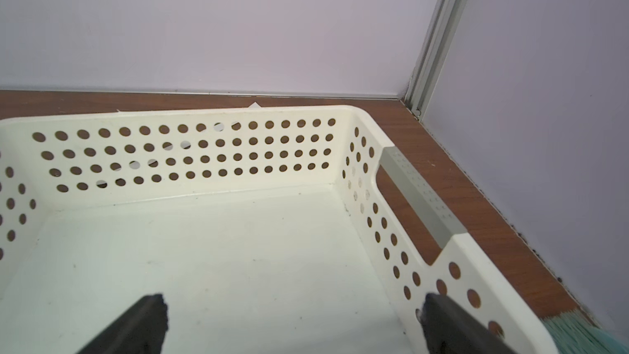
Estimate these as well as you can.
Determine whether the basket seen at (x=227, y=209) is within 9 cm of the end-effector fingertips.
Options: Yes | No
No
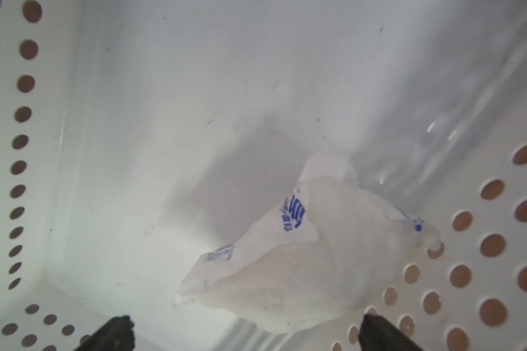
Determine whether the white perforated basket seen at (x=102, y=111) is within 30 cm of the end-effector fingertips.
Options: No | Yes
Yes
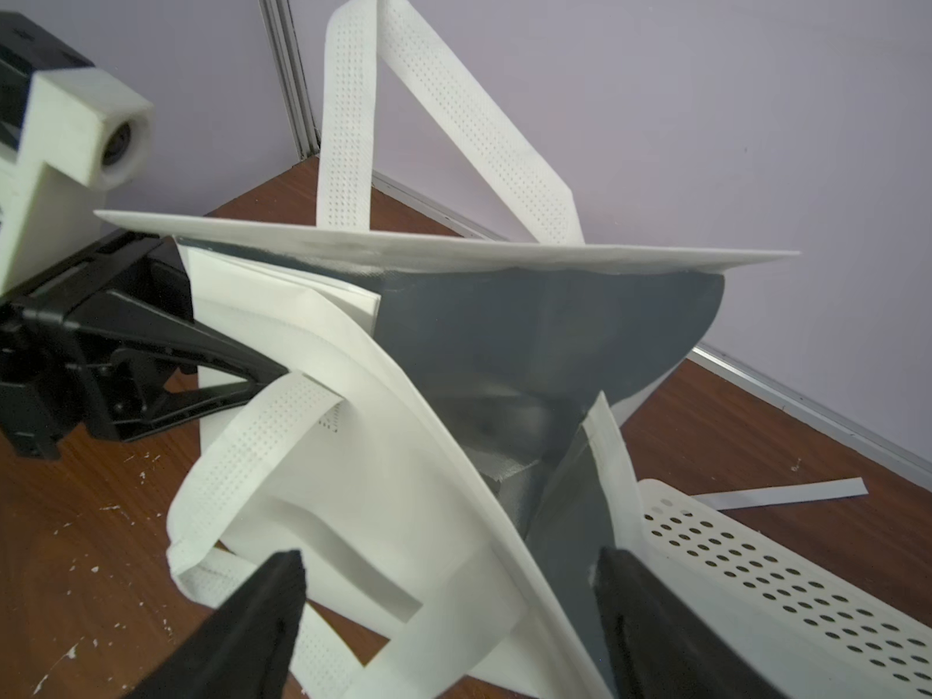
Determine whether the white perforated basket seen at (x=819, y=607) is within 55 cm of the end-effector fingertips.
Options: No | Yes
Yes
